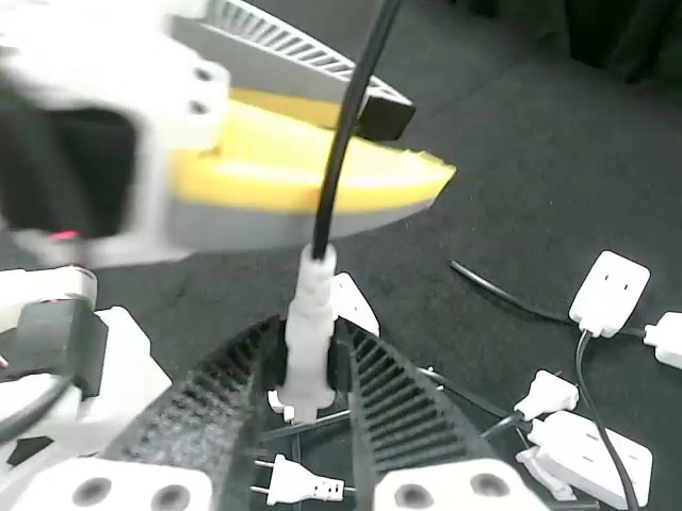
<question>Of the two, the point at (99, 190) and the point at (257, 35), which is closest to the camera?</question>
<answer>the point at (99, 190)</answer>
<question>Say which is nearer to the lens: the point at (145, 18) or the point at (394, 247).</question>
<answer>the point at (145, 18)</answer>
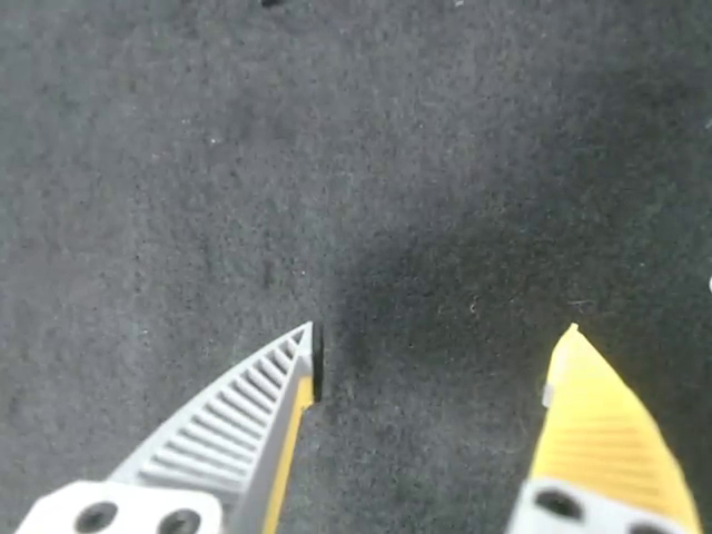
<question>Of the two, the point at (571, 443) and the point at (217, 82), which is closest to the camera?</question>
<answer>the point at (571, 443)</answer>
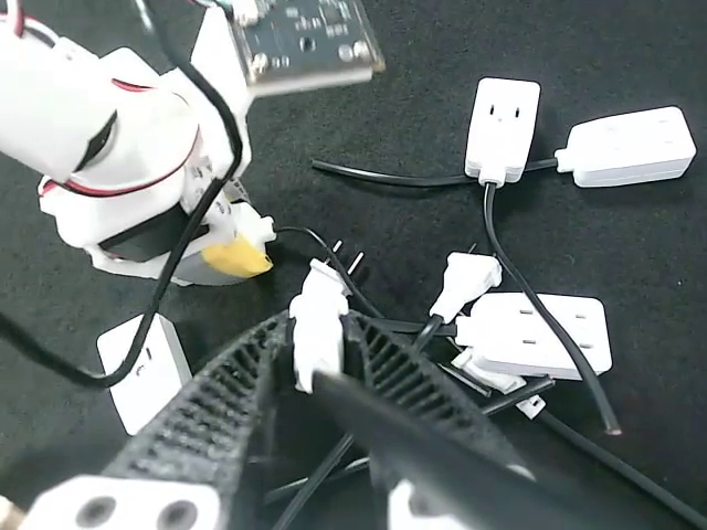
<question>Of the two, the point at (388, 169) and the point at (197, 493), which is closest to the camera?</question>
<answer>the point at (197, 493)</answer>
